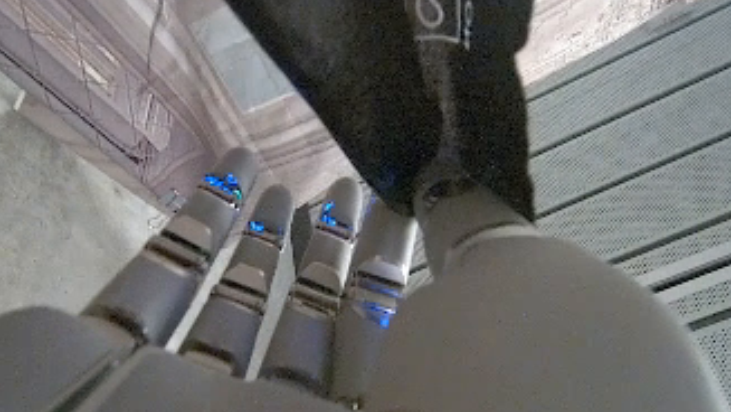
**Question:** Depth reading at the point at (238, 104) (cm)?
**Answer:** about 62.2 cm

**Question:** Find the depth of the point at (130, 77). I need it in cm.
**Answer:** about 60.4 cm

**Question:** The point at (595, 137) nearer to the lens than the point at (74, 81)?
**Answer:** nope

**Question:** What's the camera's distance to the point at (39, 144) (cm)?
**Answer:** about 70.7 cm

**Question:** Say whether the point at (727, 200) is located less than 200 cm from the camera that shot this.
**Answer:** yep

